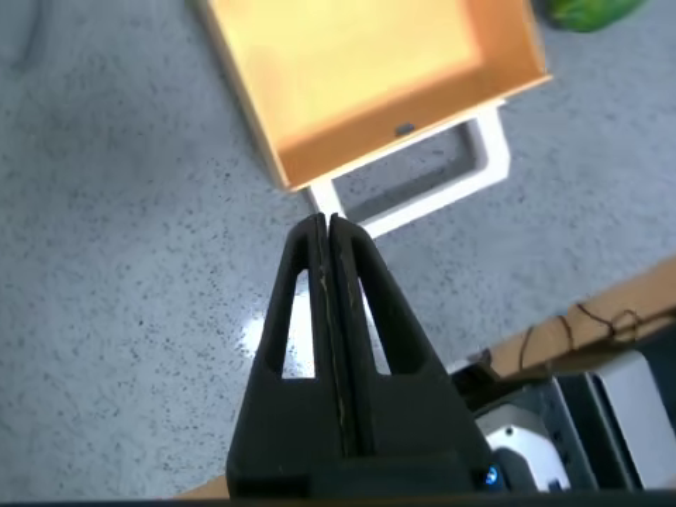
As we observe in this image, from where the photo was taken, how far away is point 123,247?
0.316 meters

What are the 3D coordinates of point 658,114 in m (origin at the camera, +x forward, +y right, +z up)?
(0.422, 0.275, 0.120)

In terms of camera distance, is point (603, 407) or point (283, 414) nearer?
point (283, 414)

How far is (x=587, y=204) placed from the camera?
1.359ft

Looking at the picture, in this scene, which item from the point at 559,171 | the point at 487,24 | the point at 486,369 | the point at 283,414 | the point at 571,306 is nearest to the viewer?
the point at 283,414

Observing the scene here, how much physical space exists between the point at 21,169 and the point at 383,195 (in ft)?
0.869

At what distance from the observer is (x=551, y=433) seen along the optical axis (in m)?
0.487

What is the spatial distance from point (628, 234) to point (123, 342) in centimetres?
43.6

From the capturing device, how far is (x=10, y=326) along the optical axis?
301 millimetres

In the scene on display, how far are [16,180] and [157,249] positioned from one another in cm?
10.7

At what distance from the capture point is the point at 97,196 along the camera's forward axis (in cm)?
30.8

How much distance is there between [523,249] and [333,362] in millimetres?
360

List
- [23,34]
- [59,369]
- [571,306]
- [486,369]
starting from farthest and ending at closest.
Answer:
[486,369]
[571,306]
[59,369]
[23,34]

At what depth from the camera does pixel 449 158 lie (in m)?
0.375

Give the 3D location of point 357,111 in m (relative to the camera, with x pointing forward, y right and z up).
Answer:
(0.347, 0.013, 0.107)

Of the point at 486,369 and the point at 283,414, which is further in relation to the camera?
the point at 486,369

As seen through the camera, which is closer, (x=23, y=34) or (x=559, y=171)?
(x=23, y=34)

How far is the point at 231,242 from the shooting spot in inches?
13.27

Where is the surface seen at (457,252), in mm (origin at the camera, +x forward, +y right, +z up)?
(387, 96, 1)

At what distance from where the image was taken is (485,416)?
463mm

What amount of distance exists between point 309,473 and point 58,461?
35.5 cm

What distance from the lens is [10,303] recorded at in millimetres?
299

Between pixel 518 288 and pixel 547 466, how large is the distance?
20.2 cm
